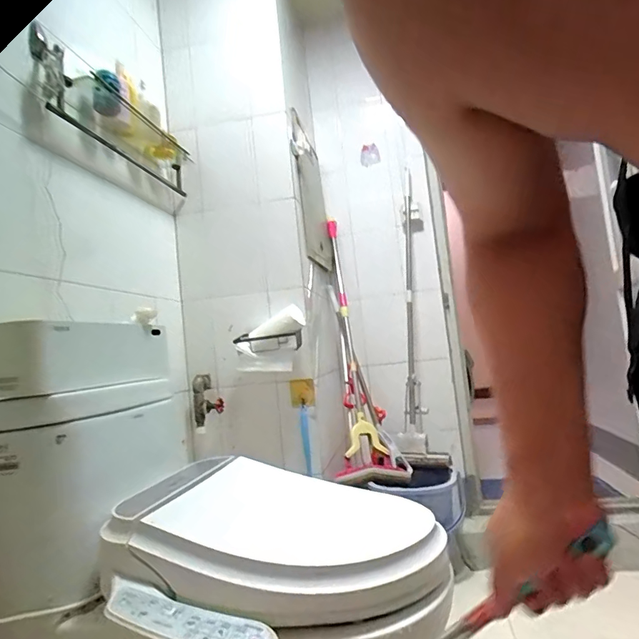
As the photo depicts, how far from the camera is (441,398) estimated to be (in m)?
1.880

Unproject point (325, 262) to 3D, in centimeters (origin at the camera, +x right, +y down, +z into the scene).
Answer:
(2.9, -25.8, 200.5)

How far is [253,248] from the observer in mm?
1757

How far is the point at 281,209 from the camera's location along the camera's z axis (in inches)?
73.35

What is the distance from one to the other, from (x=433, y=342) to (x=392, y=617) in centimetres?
145.9

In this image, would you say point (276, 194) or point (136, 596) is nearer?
point (136, 596)

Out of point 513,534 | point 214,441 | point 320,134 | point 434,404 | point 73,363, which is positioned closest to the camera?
point 513,534

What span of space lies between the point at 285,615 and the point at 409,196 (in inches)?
71.30

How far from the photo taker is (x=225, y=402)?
1489 mm

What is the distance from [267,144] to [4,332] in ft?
3.673

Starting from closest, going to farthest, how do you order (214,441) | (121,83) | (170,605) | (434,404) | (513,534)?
(513,534), (170,605), (121,83), (214,441), (434,404)

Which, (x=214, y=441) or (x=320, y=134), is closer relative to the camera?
(x=214, y=441)

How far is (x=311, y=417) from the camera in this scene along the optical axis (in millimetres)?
1456

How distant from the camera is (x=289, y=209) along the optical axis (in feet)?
6.228

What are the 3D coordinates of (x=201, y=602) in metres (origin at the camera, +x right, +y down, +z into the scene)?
(-0.155, 0.372, 0.583)

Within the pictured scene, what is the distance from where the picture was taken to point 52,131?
3.327 feet

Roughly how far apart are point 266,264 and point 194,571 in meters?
1.312

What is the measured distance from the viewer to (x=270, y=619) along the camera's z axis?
22.30 inches

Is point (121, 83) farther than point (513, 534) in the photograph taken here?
Yes

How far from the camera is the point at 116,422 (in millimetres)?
784

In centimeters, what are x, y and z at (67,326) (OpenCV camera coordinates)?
(-42.5, 1.1, 74.6)

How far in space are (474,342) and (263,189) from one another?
4.234 ft

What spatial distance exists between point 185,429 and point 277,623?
37.79 inches
